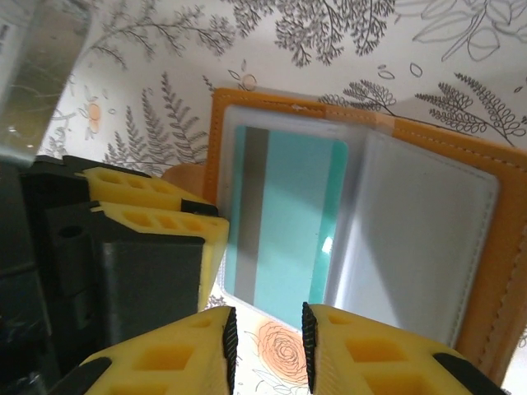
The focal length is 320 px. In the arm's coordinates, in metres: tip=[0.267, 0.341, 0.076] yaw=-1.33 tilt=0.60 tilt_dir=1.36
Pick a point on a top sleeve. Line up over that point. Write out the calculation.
Top sleeve: pixel (285, 225)
Going straight down, the gripper lands at: (327, 265)
Offset right in the image: about -0.019 m
Offset up in the image: about 0.015 m
Image right, in the arm's axes = (cos(yaw), sin(yaw)) = (cos(-1.33), sin(-1.33)) = (0.238, -0.971)
Image up, in the arm's axes = (-sin(yaw), cos(yaw)) = (0.971, 0.238)
Move = offset right * image right + offset up * image up = -0.019 * (0.238, -0.971) + 0.015 * (0.971, 0.238) = (0.010, 0.022) m
Target = tip + move = (0.267, 0.341) + (0.010, 0.022) = (0.277, 0.363) m
Distance to move = sqrt(0.010^2 + 0.022^2) = 0.024 m
Lined up to begin with (within 0.02 m)? 0.024 >= 0.02, so no
